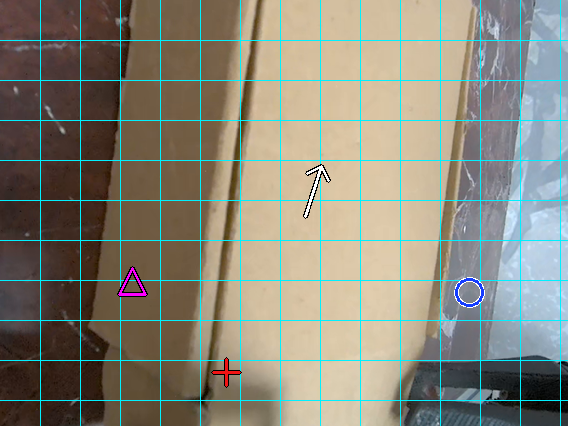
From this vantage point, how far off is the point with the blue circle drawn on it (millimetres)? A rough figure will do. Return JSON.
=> {"answer_mm": 474}
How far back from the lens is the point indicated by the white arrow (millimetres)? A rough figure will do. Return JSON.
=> {"answer_mm": 111}
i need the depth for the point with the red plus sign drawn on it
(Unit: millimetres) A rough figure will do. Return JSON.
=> {"answer_mm": 85}
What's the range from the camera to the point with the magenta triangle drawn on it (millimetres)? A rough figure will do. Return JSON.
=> {"answer_mm": 94}
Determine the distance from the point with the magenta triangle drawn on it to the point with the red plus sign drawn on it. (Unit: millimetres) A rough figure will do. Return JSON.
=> {"answer_mm": 33}
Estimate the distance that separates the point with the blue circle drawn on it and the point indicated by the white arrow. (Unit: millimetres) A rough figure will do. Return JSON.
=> {"answer_mm": 425}
